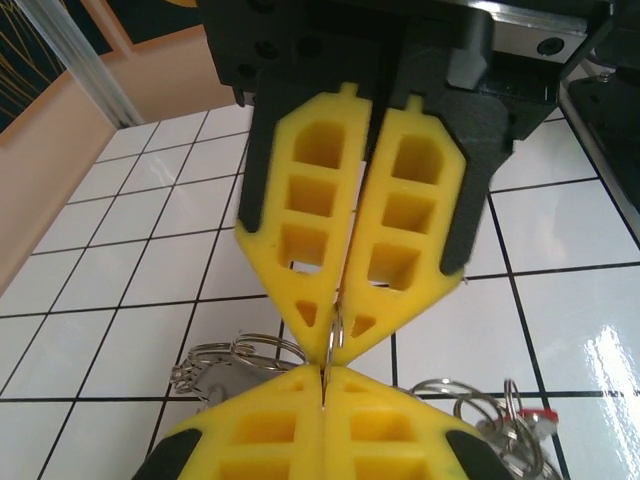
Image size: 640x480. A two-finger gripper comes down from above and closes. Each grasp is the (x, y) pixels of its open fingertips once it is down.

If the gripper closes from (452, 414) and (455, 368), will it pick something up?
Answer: Yes

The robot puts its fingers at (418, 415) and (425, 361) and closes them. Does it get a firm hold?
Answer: Yes

